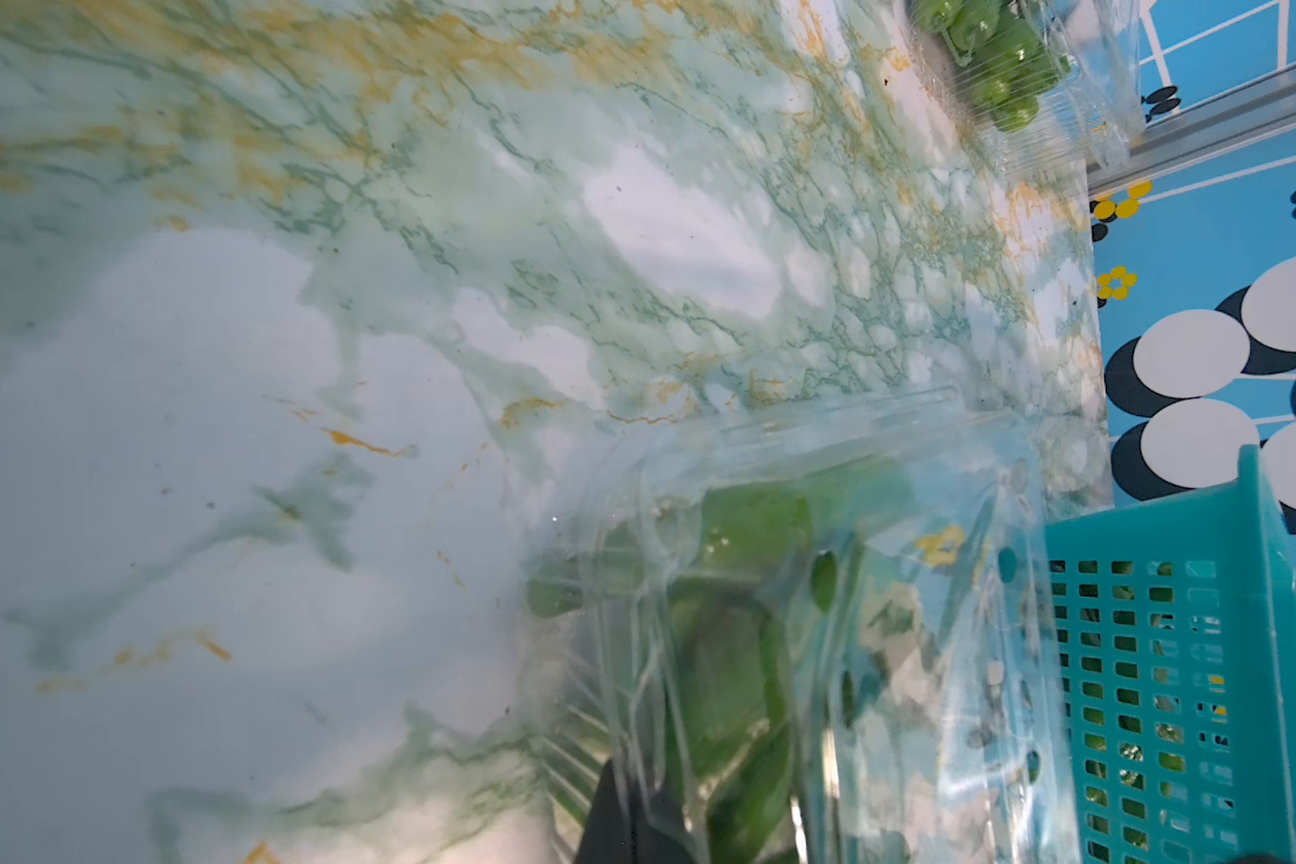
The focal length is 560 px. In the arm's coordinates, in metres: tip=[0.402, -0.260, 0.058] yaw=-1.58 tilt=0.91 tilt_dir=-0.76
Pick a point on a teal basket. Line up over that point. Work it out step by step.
Teal basket: at (1187, 707)
Spot straight below the gripper: (499, 730)
Error right in the picture ≈ 0.269 m
Error up in the picture ≈ -0.024 m (as if seen from straight overhead; perspective puts the point's pixel above the landing spot)
Picture right, in the arm's axes = (cos(yaw), sin(yaw)) = (cos(-1.58), sin(-1.58)) = (-0.009, -1.000)
Picture up, in the arm's axes = (-sin(yaw), cos(yaw)) = (1.000, -0.009)
Move = error right × picture right + error up × picture up = 0.269 × (-0.009, -1.000) + (-0.024) × (1.000, -0.009) = (-0.026, -0.269) m
Goal = tip + move = (0.402, -0.260) + (-0.026, -0.269) = (0.376, -0.529) m
Length of the move = √((-0.026)² + (-0.269)²) = 0.270 m
Lined up before the move (within 0.02 m)? 0.270 ≥ 0.02, so no
